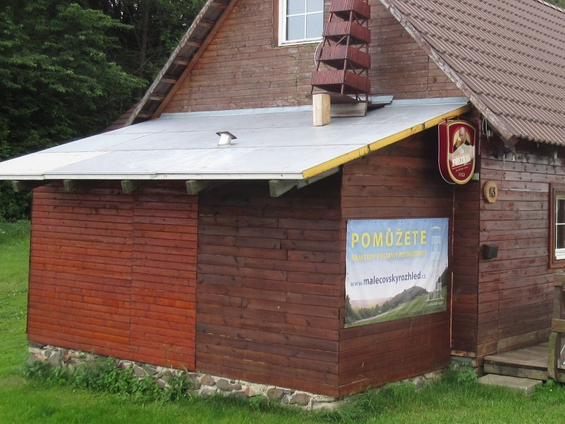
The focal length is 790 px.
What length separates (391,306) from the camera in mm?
9253

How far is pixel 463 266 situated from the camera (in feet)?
32.8

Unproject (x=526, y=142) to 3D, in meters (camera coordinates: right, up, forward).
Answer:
(3.35, 0.95, 10.49)

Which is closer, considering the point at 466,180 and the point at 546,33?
the point at 466,180

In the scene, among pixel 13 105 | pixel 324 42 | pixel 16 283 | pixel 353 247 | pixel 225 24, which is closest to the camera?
pixel 353 247

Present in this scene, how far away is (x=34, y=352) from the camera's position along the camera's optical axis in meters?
12.6

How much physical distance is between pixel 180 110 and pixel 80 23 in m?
14.2

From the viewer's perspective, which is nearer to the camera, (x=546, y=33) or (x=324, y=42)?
(x=324, y=42)

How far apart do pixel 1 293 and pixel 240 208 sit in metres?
9.62

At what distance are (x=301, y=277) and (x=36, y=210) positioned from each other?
5.31 metres

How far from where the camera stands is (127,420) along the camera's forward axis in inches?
378

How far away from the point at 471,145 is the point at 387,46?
6.79 feet

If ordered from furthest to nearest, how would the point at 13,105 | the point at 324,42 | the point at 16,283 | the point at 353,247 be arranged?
1. the point at 13,105
2. the point at 16,283
3. the point at 324,42
4. the point at 353,247

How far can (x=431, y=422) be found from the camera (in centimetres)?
851

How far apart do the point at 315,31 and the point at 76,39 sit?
1629 cm

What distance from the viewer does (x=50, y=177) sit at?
1060cm

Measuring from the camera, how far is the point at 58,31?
26.8 metres

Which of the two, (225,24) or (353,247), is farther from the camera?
(225,24)

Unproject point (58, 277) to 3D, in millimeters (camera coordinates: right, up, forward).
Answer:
(-3195, -935, 12199)

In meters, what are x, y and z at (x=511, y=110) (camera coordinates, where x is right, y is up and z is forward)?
(2.96, 1.31, 9.88)

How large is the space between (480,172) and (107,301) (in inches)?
213

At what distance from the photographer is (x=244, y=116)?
12.3m

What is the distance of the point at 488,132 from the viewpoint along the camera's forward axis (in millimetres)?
9849
